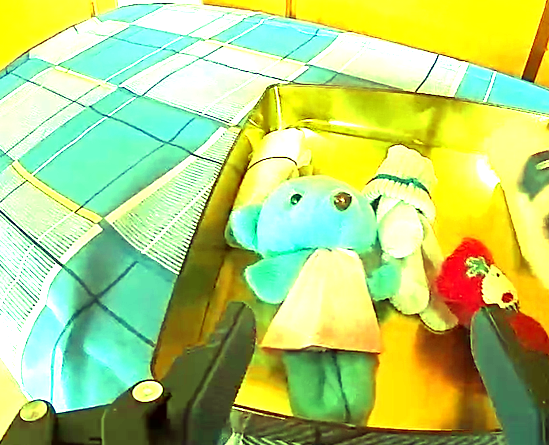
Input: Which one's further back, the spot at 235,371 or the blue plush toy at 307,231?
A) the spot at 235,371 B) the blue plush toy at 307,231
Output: B)
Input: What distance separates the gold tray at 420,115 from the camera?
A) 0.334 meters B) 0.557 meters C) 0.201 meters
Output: A)
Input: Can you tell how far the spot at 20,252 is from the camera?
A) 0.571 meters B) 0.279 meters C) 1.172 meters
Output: B)
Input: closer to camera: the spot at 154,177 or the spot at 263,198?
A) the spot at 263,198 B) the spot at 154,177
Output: A)
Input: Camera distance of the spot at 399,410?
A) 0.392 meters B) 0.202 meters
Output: B)
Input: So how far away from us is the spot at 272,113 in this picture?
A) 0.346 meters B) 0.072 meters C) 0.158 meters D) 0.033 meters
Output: A)
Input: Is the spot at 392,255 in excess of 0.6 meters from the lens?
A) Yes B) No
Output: B)
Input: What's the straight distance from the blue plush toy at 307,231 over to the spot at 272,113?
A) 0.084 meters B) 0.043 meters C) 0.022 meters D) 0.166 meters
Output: D)
